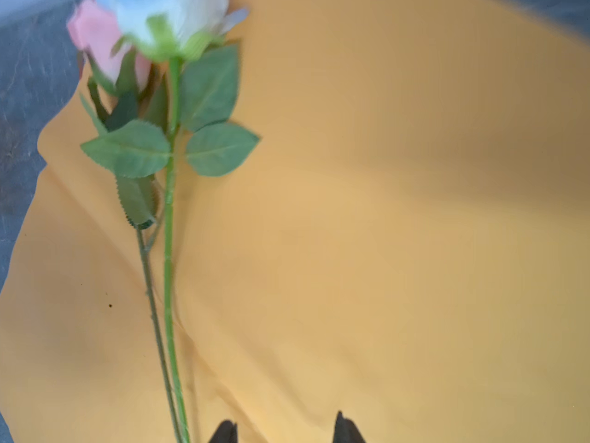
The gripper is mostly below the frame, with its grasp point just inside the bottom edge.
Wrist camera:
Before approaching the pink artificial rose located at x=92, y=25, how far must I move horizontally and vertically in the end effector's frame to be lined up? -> Left by 0.137 m / up by 0.129 m
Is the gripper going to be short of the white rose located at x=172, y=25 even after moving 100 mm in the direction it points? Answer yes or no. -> Yes
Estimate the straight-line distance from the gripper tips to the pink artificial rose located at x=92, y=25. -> 0.284 m
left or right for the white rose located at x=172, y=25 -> Left
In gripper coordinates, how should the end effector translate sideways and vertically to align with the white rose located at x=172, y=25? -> Left by 0.070 m / up by 0.124 m
